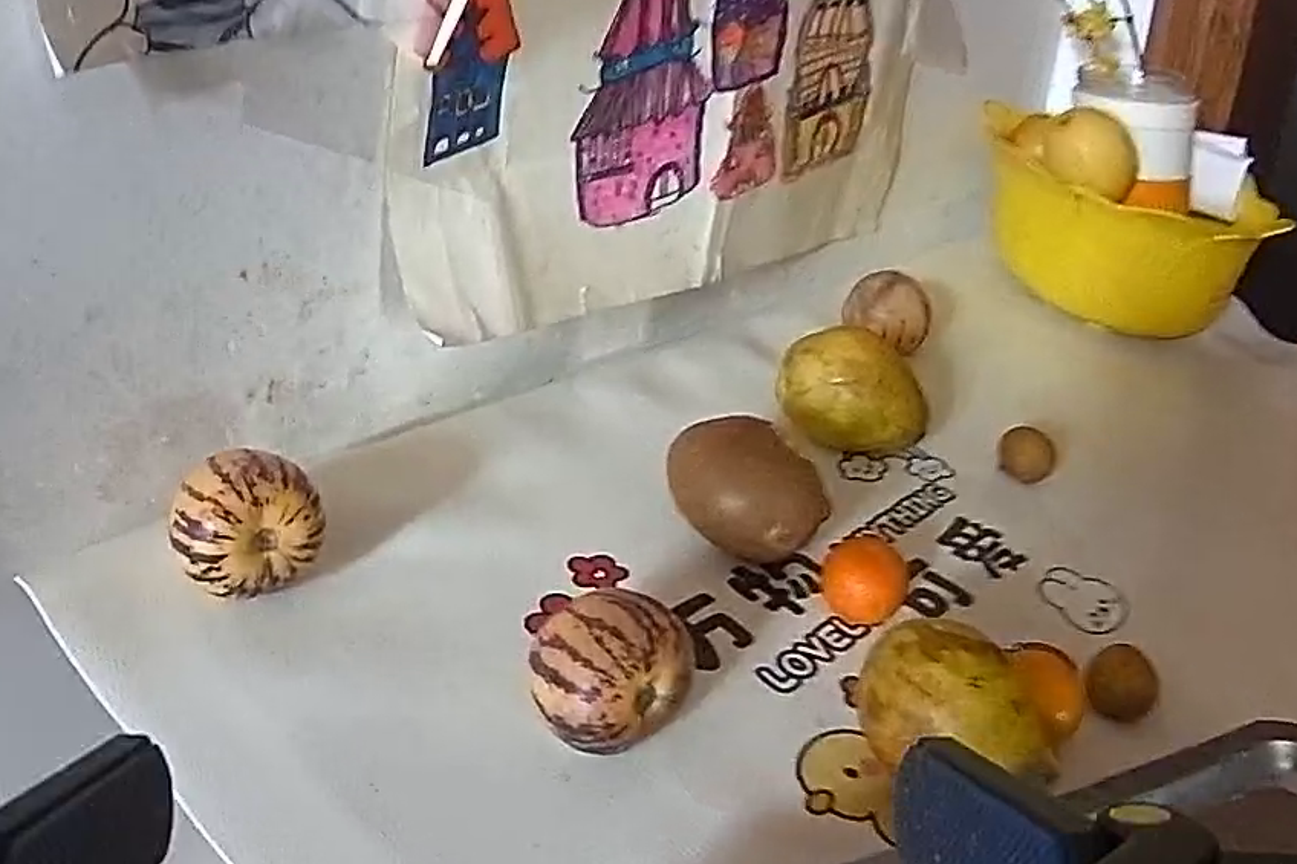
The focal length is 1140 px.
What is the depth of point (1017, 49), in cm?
69.8
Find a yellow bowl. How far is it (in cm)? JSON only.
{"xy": [1137, 269], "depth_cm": 60.2}
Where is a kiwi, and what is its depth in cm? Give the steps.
Pixel: (737, 483)
Endpoints: (684, 430), (803, 543)
Size in the image = √((803 − 684)² + (543 − 430)²) = 164 px
Physical size ≈ 6.2 cm
Depth = focal length × physical size / size in the image = 1140 × 6.2 / 164 = 43.1 cm
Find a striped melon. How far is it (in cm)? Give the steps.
Pixel: (245, 525)
Endpoints: (169, 523), (323, 523)
Size in the image = 323 − 169 = 154 px
Physical size ≈ 5.2 cm
Depth = focal length × physical size / size in the image = 1140 × 5.2 / 154 = 38.5 cm
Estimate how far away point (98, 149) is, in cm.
34.1
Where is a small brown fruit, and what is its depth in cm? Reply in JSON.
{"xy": [1120, 678], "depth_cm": 36.7}
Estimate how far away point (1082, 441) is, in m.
0.54
